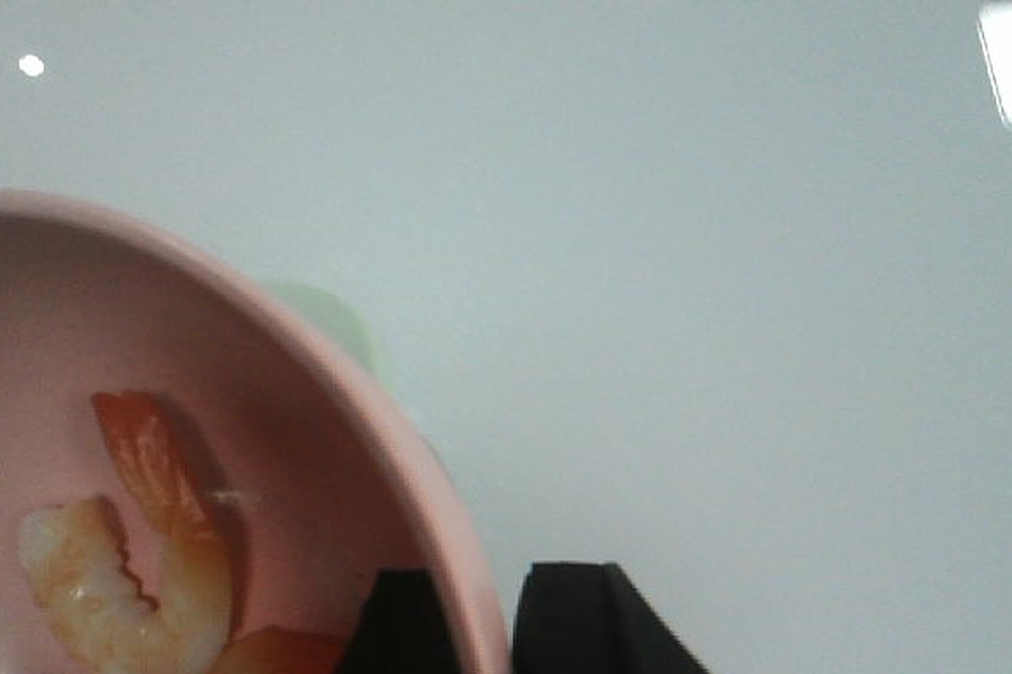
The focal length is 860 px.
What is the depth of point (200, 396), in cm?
14.0
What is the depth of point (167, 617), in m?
0.153
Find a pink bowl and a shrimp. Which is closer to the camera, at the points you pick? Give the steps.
Pink bowl: pixel (58, 298), depth ≈ 12.7 cm
Shrimp: pixel (144, 646), depth ≈ 15.3 cm
Depths: 12.7 < 15.3
Closer: pink bowl
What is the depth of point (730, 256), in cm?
36.9
